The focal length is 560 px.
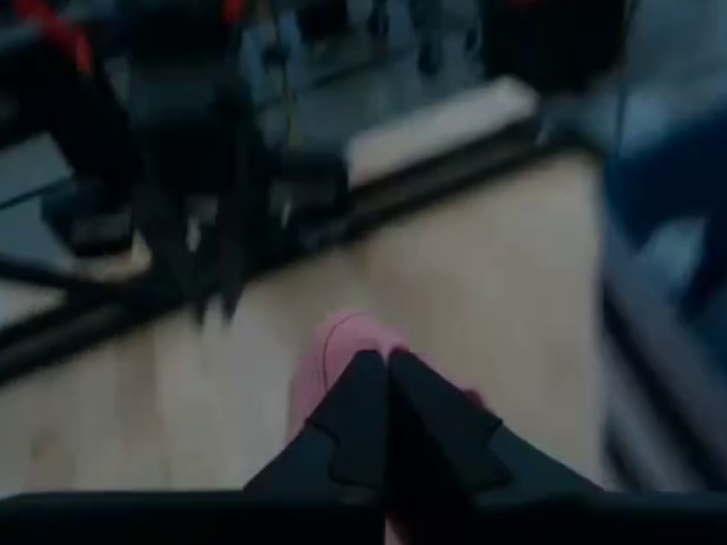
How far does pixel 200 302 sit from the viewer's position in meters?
0.34

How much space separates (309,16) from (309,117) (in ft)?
2.25

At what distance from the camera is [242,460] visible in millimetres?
464

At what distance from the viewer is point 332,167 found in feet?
1.20

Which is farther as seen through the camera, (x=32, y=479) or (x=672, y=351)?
(x=32, y=479)

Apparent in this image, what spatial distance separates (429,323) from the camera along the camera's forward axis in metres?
0.53

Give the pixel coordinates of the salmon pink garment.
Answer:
[349,335]

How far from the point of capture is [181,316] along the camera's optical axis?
1.981 feet

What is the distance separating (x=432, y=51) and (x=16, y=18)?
188.0 cm

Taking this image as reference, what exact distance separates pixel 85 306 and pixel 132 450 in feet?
0.67

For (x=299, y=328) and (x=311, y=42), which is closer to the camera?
(x=299, y=328)

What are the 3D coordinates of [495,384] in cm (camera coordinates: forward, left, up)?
(47.6, -11.0, -9.4)

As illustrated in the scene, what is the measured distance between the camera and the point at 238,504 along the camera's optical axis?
34 millimetres

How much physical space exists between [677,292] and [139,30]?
331mm

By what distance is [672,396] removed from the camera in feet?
0.73

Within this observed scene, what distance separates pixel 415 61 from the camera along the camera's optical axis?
8.082 ft

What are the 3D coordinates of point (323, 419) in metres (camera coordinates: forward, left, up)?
(0.075, 0.005, -0.020)

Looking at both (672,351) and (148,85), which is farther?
(148,85)
